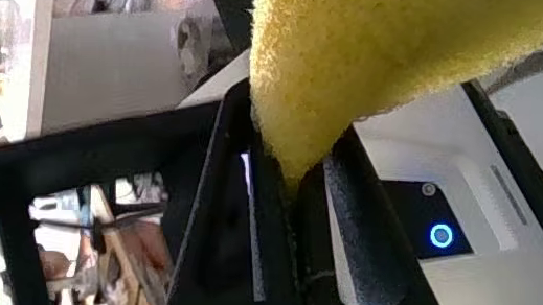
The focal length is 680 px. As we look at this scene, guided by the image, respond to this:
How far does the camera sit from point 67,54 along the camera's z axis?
211.5cm

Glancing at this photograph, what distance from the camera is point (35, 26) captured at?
53.91 inches

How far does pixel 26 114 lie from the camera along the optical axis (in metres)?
1.529

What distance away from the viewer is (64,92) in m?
1.938

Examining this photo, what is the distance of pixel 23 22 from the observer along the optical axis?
4.713 feet

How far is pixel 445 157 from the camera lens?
39.3 centimetres

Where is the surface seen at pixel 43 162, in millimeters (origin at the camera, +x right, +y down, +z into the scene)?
(-78, 3, 225)

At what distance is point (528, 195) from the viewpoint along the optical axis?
0.440 meters

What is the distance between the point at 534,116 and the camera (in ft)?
3.649

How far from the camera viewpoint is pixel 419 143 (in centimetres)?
36.0

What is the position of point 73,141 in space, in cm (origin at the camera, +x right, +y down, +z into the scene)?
(-6.8, -0.4, 22.5)
